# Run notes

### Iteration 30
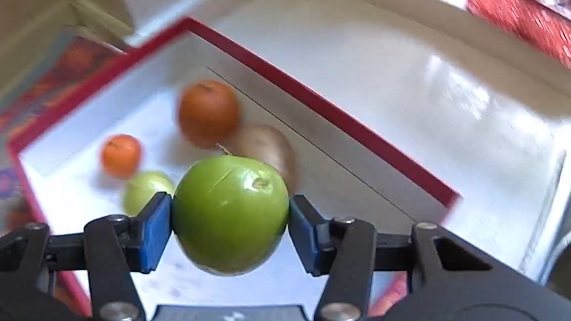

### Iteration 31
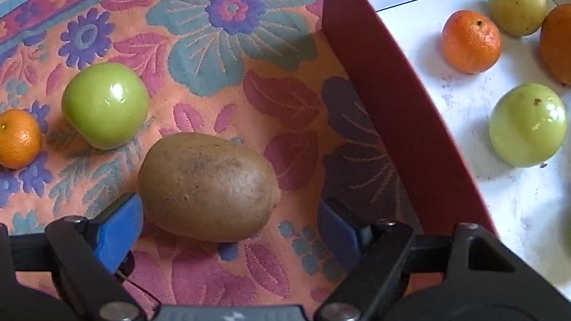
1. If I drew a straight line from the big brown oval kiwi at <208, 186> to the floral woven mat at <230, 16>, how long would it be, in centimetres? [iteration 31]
14.3 cm.
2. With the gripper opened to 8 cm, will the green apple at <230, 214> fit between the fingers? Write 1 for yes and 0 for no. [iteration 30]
1
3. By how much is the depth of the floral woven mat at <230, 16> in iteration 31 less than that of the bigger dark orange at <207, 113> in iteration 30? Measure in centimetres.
5.1 cm.
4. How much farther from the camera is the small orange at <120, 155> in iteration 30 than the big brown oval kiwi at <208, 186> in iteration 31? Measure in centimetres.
16.4 cm.
